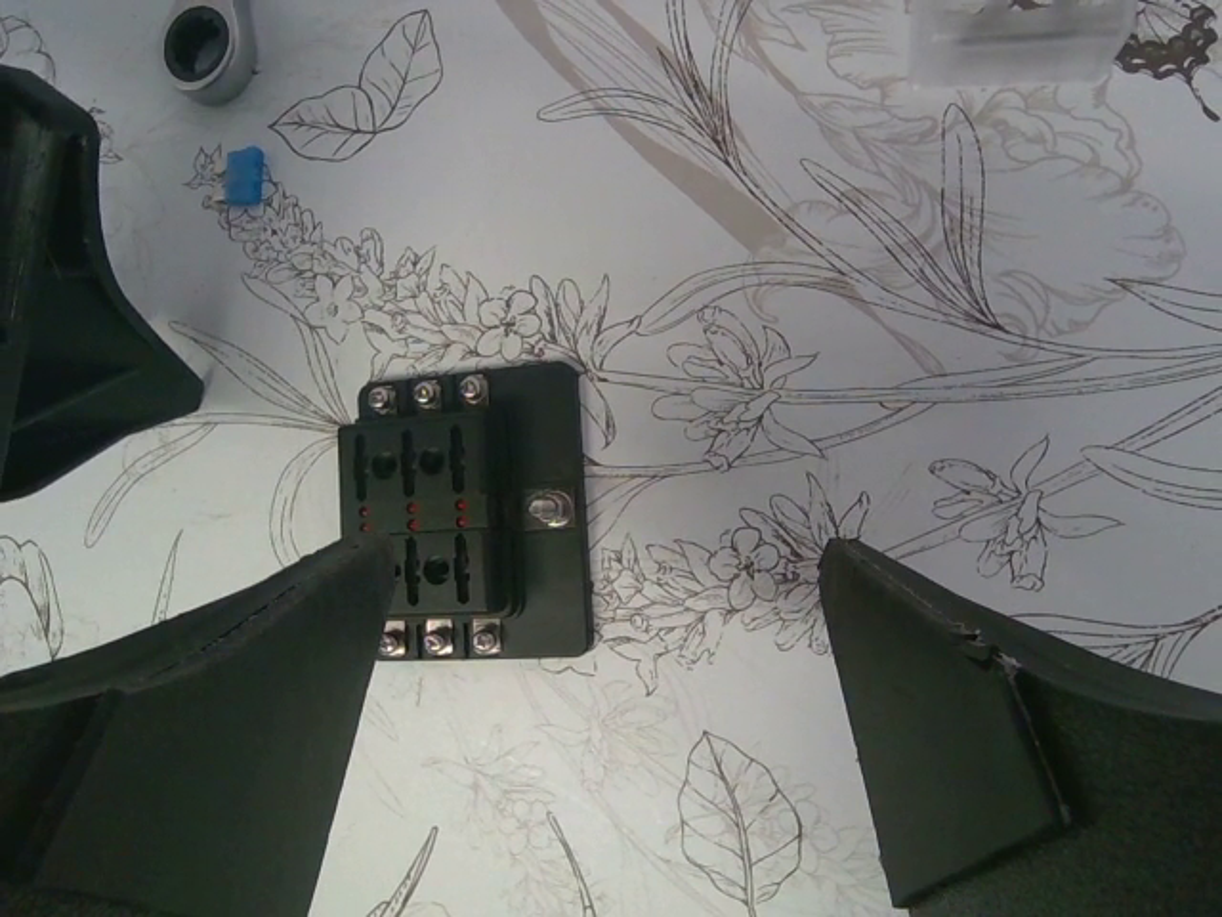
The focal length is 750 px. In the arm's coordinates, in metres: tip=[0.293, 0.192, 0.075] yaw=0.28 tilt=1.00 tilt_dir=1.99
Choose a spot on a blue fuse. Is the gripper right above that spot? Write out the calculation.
Blue fuse: pixel (243, 163)
Spot straight below the gripper: (651, 550)
Error right in the image ~ -0.138 m
Error up in the image ~ 0.131 m
Image right, in the arm's axes = (cos(yaw), sin(yaw)) = (cos(0.28), sin(0.28)) = (0.961, 0.276)
Image up, in the arm's axes = (-sin(yaw), cos(yaw)) = (-0.276, 0.961)
Move = error right * image right + error up * image up = -0.138 * (0.961, 0.276) + 0.131 * (-0.276, 0.961) = (-0.169, 0.088) m
Goal = tip + move = (0.293, 0.192) + (-0.169, 0.088) = (0.124, 0.280) m
Length of the move = sqrt((-0.169)**2 + 0.088**2) = 0.191 m
Lined up (within 0.02 m)? 0.191 >= 0.02, so no
